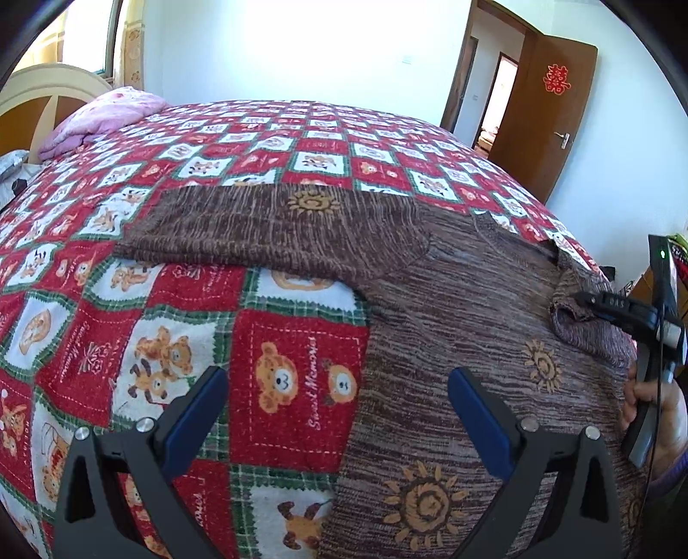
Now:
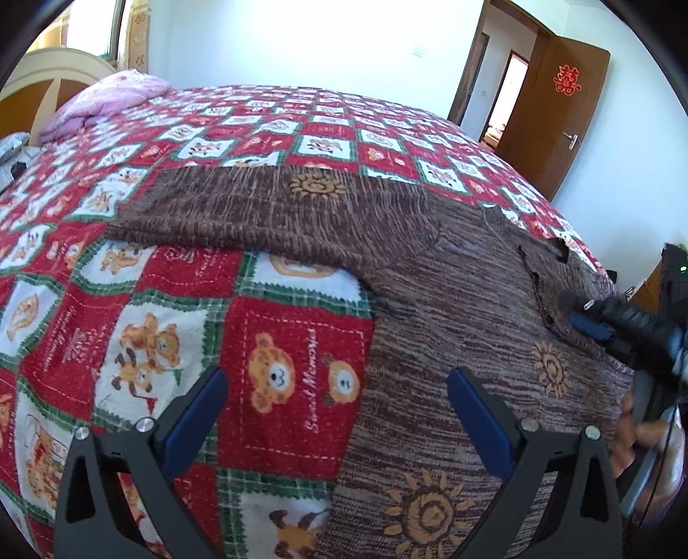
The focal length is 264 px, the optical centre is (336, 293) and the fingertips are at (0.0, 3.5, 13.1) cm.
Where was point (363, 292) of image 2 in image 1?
[358, 302]
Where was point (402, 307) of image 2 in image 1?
[394, 314]
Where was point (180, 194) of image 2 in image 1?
[184, 214]
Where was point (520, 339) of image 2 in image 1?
[510, 339]
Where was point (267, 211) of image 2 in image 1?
[267, 229]
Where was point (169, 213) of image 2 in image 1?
[174, 233]
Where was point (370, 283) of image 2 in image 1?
[364, 293]
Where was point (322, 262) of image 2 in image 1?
[319, 275]
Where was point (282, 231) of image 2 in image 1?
[282, 248]
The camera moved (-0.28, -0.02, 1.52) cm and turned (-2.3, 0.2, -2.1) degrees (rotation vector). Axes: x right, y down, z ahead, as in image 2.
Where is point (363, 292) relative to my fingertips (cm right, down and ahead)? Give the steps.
Match in image 1: (358, 302)
Lens distortion: small
Without the rotation = (358, 302) rotated by (2.3, -0.2, 2.1) degrees = (357, 292)
Disparity in x = 357 - 363 = -6 px, too small to triangulate
Depth by eye: about 17.8 cm
Right of the camera = (x - centre x) * depth / focal length = (363 - 336) * 17.8 / 264 = 1.8 cm
Down from the camera = (y - centre y) * depth / focal length = (292 - 293) * 17.8 / 264 = -0.1 cm
Offset = (right, down, depth) - fingertips = (1.8, -0.1, 17.8) - (0.0, 3.5, 13.1) = (1.8, -3.6, 4.7) cm
Between the fingers? no
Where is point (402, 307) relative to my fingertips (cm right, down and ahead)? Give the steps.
Match in image 1: (394, 314)
Lens distortion: small
Without the rotation = (394, 314) rotated by (2.3, -0.2, 2.1) degrees = (392, 305)
Disparity in x = 392 - 402 = -10 px
Pixels from centre = 392 - 336 = 56 px
Depth = (focal length * move right - pixels from centre * move ahead) / disparity = (264 * (-0.28) - 56 * 1.52) / (-10) = (-73.92 - 85.12) / (-10) = -159.04 / (-10) = 15.9 cm
Right of the camera = (x - centre x) * depth / focal length = (402 - 336) * 15.9 / 264 = 4.0 cm
Down from the camera = (y - centre y) * depth / focal length = (307 - 293) * 15.9 / 264 = 0.8 cm
Offset = (right, down, depth) - fingertips = (4.0, 0.8, 15.9) - (0.0, 3.5, 13.1) = (4.0, -2.7, 2.8) cm
Between the fingers? no
